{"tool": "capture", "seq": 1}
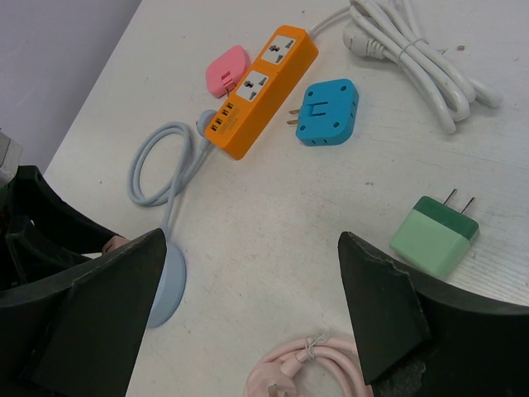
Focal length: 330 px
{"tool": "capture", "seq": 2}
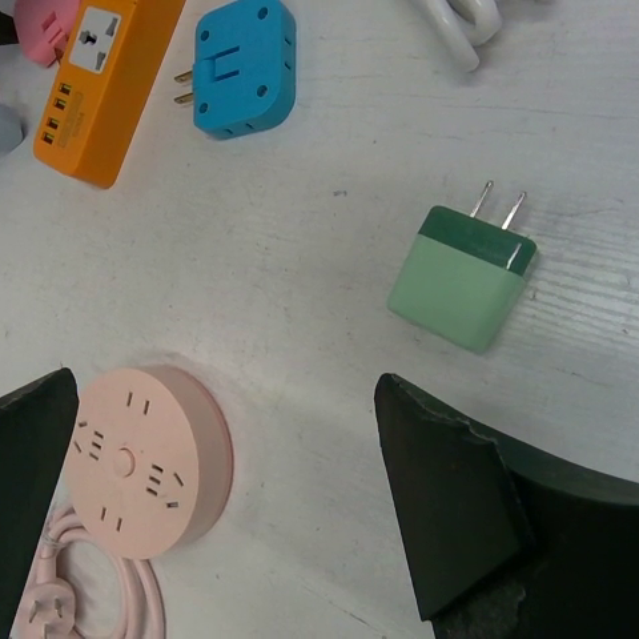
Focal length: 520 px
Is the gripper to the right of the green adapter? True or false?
false
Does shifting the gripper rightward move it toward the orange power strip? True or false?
false
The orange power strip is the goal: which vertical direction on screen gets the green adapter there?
up
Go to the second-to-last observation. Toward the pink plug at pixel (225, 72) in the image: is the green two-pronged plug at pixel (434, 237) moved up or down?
up
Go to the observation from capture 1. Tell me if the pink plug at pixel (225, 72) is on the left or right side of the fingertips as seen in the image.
left
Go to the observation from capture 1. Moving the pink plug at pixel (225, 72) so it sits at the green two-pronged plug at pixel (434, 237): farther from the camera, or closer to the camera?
closer
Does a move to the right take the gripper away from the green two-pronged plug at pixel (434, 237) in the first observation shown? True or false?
false
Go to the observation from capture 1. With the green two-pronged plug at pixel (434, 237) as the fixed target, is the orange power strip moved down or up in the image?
down
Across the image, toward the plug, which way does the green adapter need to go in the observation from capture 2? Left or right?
left
